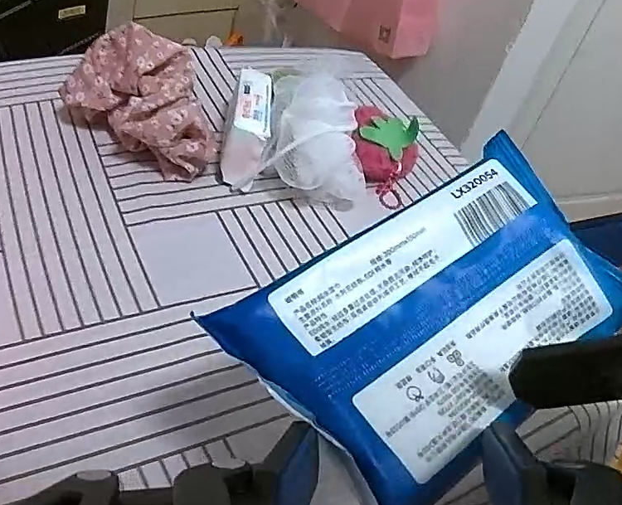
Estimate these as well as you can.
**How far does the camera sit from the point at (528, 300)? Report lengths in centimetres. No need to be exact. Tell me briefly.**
The range from the camera to the point at (528, 300) is 18 centimetres.

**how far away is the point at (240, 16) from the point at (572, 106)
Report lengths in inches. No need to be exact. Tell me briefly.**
The distance from the point at (572, 106) to the point at (240, 16) is 29 inches.

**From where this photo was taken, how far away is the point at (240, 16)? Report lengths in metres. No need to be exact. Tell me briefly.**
The estimated depth of the point at (240, 16) from the camera is 1.32 metres.

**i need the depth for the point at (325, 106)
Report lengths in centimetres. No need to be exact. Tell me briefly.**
The point at (325, 106) lies at roughly 36 centimetres from the camera.

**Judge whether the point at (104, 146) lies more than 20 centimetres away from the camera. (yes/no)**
yes

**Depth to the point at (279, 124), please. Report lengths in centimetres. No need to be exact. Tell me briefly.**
The point at (279, 124) lies at roughly 36 centimetres from the camera.

